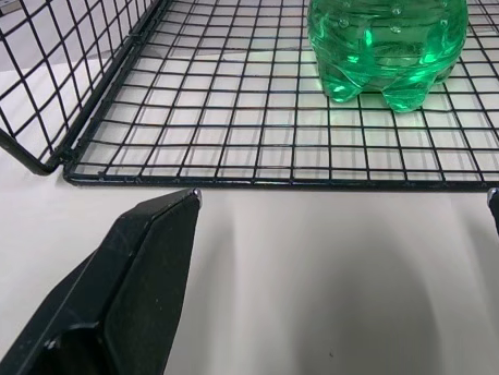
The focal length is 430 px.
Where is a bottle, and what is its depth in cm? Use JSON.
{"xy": [388, 7], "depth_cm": 14.3}
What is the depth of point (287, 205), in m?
0.15
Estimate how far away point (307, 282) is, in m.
0.13
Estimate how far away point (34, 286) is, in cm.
12.6
